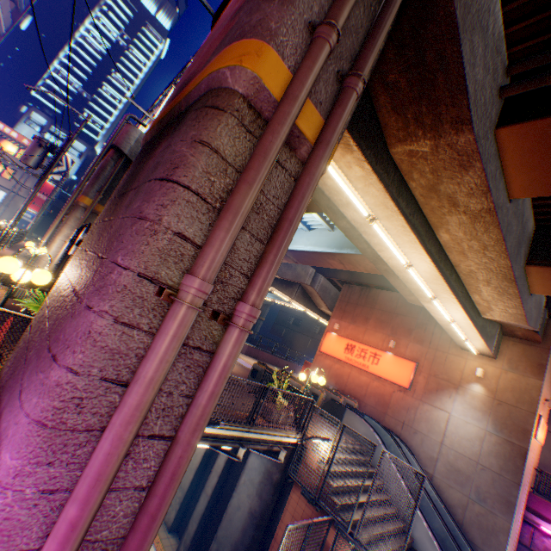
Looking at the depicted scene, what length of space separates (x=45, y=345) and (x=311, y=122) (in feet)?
10.6

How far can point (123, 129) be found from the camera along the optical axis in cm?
1370

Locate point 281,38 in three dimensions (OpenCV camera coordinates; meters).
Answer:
(0.06, -2.18, 2.53)

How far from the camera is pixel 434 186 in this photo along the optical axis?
580 cm

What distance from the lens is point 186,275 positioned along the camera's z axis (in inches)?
81.2

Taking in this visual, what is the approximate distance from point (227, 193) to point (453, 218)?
611 centimetres

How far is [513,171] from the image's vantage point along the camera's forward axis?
18.6 feet

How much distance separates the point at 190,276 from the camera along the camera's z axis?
6.68 ft

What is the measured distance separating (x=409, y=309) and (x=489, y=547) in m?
11.1

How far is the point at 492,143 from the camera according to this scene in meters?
5.10

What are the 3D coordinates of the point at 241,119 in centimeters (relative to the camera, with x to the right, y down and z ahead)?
(-31, -142, 250)

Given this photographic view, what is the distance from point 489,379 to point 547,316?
468cm

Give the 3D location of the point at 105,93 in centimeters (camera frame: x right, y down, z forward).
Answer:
(-3888, -4164, 6300)

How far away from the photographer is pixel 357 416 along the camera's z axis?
504 inches

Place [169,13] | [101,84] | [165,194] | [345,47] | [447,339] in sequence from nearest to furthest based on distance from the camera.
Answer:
[165,194] → [345,47] → [447,339] → [101,84] → [169,13]

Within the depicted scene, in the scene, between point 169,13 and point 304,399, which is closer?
point 304,399

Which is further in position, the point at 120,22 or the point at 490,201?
the point at 120,22

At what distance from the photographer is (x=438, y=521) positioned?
1089cm

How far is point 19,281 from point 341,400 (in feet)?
51.0

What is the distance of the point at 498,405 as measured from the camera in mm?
13070

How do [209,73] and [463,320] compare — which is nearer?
[209,73]

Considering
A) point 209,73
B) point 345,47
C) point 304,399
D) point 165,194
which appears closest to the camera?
point 165,194

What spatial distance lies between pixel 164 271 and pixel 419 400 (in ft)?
56.5
